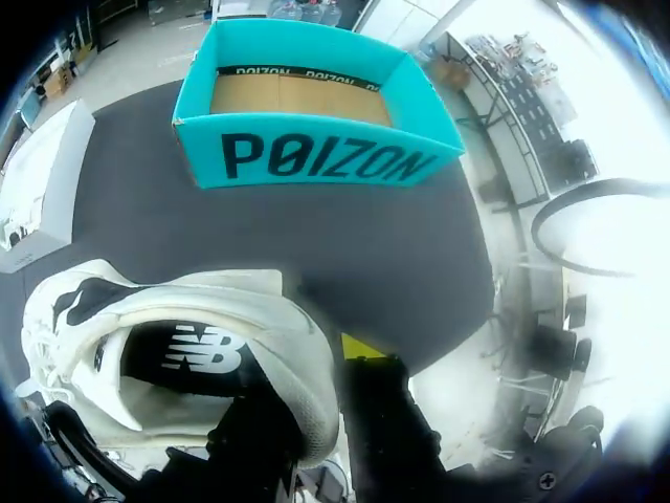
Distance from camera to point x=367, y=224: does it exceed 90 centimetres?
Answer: No.
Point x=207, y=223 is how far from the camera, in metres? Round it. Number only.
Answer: 0.29
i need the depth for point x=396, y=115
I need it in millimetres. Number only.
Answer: 415
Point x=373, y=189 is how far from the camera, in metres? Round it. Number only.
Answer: 0.39
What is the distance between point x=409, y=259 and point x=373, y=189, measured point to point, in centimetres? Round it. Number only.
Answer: 15
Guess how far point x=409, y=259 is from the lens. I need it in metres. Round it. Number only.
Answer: 0.40
